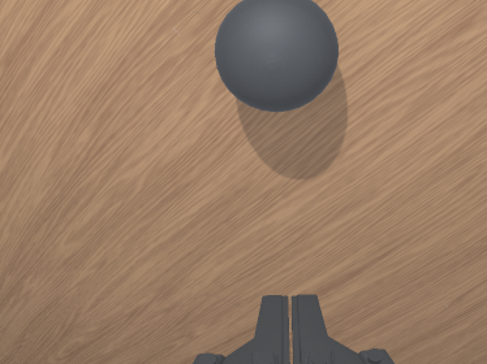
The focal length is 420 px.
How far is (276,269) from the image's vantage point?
340 millimetres

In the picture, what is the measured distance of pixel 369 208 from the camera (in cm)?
30.0

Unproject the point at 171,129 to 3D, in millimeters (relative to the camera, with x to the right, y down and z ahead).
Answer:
(-50, -36, 287)

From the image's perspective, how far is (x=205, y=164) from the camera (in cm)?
29.8

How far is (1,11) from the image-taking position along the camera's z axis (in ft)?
0.840

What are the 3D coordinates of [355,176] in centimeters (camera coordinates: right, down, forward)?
(7.8, -0.4, 28.8)

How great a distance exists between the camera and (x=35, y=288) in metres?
0.398

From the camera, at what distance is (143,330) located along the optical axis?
40.5 cm

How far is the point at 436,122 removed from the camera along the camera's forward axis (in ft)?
0.850

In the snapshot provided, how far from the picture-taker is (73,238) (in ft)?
1.157

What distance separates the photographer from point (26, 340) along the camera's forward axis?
455 millimetres
